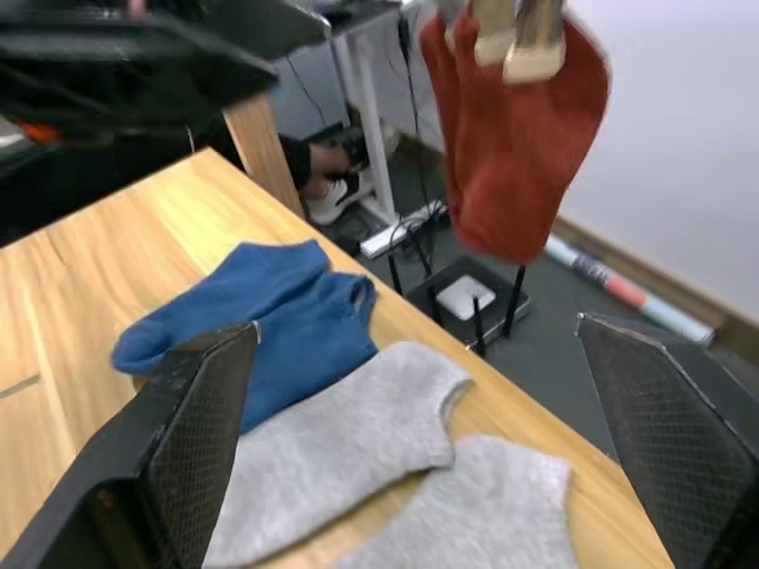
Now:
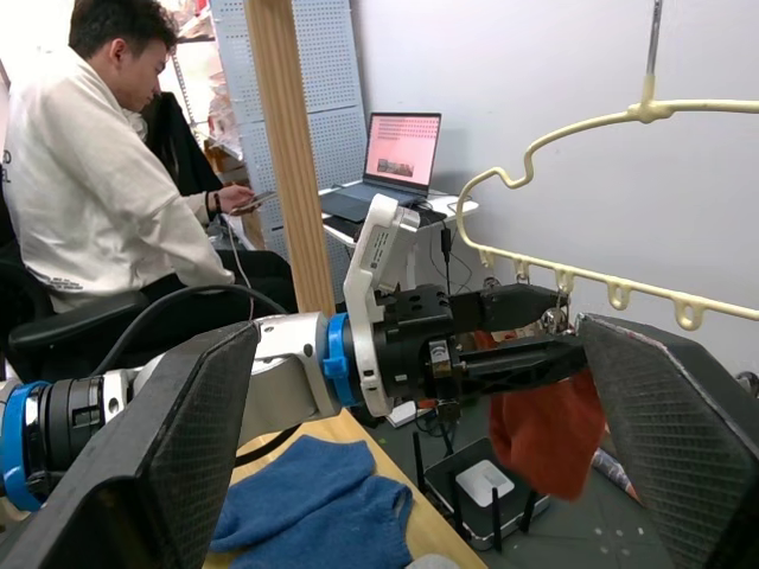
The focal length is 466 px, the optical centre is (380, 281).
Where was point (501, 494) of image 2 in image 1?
[482, 306]
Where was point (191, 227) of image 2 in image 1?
hidden
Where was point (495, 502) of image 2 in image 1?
[476, 313]
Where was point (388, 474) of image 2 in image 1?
[344, 269]
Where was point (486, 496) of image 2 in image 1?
[468, 309]
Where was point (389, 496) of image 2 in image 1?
[346, 289]
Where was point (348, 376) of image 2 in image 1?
moved
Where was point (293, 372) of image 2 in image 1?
moved
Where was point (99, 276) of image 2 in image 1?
out of view
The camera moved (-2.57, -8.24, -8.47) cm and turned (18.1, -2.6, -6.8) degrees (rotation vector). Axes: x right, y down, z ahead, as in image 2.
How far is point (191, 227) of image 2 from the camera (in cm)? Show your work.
Same point in image 1: hidden, so can't triangulate
Depth by eye: about 102.3 cm
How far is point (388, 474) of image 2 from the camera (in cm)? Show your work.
Same point in image 1: (344, 269)
Lens distortion: small
Without the rotation = (344, 269) rotated by (-18.1, 2.6, 6.8) degrees = (357, 416)
Shift in y = 416 - 474 = -58 px
Pixels from centre = 416 - 281 = 135 px
Depth = (focal length * move down - pixels from centre * move ahead) / shift = (466 * (-8.24) - 135 * (-8.47)) / (-58) = (-3839.84 - (-1143.45)) / (-58) = -2696.39 / (-58) = 46.5 cm
